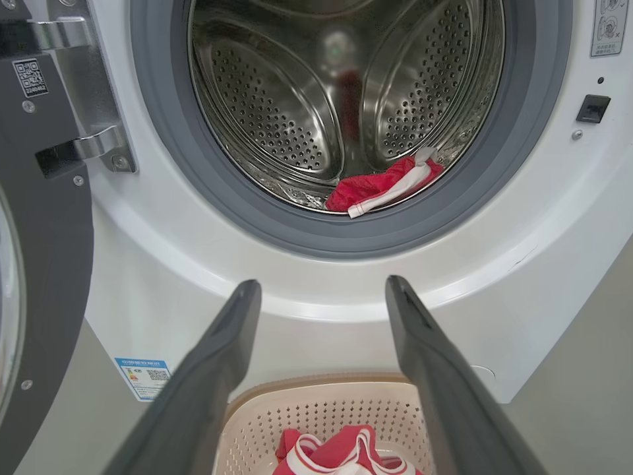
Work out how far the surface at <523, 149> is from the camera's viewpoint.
about 25.8 cm

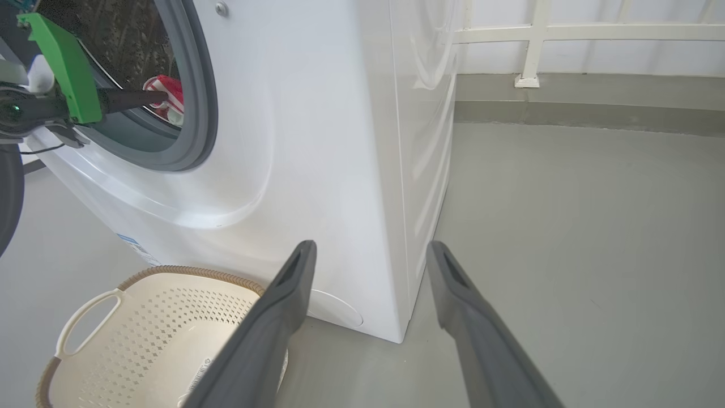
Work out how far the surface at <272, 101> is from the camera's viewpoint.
about 18.0 cm

